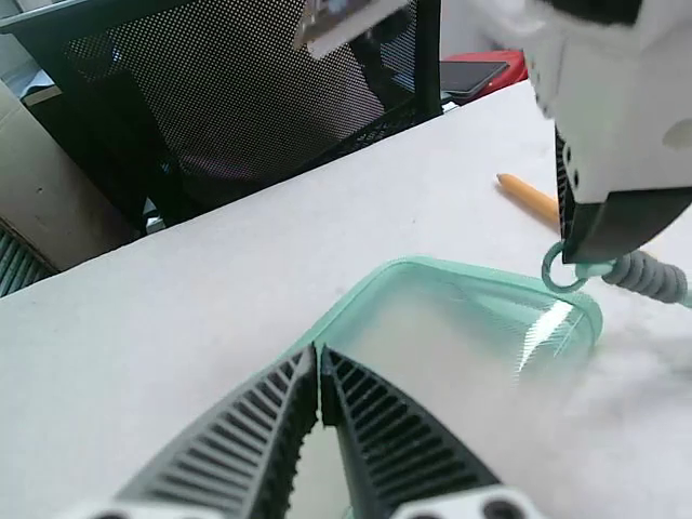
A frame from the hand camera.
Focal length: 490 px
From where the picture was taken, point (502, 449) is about 22.2 cm away.
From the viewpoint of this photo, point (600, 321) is 25.8 cm away.
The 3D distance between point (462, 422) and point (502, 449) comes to 2.2 cm.
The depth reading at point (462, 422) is 23.7 cm.
